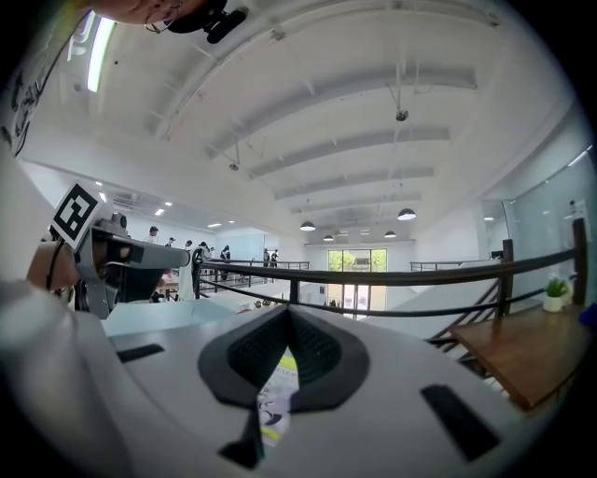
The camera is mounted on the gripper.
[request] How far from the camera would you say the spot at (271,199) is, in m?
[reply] 5.750 m.
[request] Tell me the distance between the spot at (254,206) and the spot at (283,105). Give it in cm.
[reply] About 337.7 cm apart.
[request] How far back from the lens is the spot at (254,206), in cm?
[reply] The camera is 492.8 cm from the spot at (254,206).
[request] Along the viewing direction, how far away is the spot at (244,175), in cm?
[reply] 429.2 cm from the camera.
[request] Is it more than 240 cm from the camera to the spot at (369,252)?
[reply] yes
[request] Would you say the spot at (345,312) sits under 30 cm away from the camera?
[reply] no
